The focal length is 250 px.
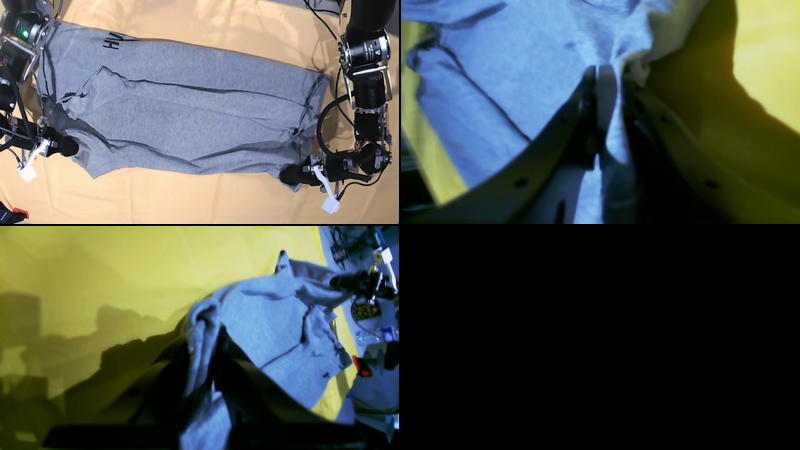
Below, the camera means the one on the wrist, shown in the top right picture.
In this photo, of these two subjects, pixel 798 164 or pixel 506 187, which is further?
pixel 798 164

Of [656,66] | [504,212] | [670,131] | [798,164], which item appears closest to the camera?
[504,212]

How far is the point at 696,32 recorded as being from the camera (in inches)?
6.24

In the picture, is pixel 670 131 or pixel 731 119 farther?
pixel 731 119

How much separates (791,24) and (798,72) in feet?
0.09

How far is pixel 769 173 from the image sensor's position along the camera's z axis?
134 millimetres

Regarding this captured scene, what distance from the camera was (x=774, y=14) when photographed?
5.25 inches

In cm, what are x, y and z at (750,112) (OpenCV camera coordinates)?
(8.7, 0.0, 14.0)

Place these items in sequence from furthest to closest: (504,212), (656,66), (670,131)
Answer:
(656,66)
(670,131)
(504,212)

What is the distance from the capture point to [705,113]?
155 millimetres

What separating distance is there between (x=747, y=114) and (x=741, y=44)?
4.2cm

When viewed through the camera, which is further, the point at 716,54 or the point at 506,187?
the point at 716,54

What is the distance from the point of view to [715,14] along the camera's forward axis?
15.1cm

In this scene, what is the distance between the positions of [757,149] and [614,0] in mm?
132

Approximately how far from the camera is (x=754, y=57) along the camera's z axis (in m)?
0.14

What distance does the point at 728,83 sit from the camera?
0.481 feet

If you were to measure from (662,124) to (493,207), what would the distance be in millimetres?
53

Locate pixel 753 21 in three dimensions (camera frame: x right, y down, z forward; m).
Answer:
(0.091, -0.054, 0.140)

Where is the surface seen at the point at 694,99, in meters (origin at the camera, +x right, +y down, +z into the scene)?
(0.062, -0.008, 0.159)

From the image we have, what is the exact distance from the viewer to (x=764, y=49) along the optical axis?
0.14 metres

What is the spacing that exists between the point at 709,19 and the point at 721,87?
0.04 m

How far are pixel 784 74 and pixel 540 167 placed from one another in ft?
0.46

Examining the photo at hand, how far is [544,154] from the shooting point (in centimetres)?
7.0
